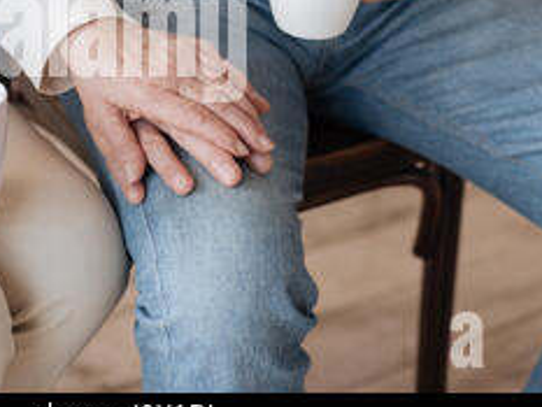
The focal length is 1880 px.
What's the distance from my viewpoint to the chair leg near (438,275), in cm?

Approximately 162 cm

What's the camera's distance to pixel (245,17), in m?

Approximately 1.50 m

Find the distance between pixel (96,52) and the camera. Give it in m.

Approximately 1.38 m

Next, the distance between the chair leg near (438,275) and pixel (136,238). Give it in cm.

Approximately 38 cm

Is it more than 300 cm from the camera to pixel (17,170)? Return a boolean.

False

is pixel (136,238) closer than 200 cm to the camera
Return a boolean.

True

